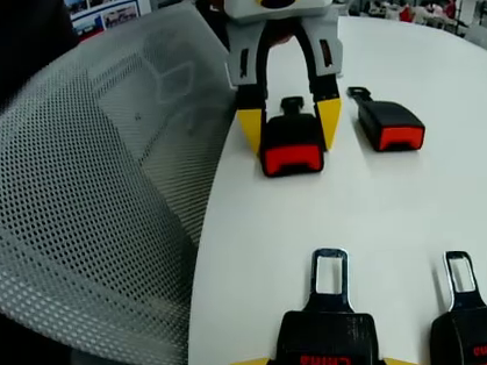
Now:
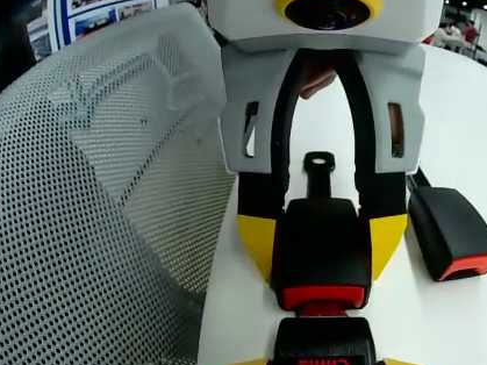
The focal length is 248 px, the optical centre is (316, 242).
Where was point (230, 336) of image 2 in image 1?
[229, 192]
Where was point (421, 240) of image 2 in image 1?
[364, 129]
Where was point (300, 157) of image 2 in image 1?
[279, 100]
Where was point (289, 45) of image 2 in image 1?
[263, 19]
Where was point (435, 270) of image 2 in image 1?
[374, 142]
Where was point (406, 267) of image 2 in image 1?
[355, 147]
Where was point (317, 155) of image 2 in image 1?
[291, 98]
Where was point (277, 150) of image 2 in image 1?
[259, 73]
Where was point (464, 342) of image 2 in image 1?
[406, 188]
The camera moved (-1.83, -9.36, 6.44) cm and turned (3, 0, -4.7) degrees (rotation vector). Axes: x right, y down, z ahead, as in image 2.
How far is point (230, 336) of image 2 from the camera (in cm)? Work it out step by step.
Same point in image 1: (229, 192)
Lens distortion: too large to triangulate
Depth ≈ 13.4 cm
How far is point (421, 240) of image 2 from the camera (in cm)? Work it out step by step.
Same point in image 1: (364, 129)
Lens distortion: too large to triangulate
Depth ≈ 16.4 cm
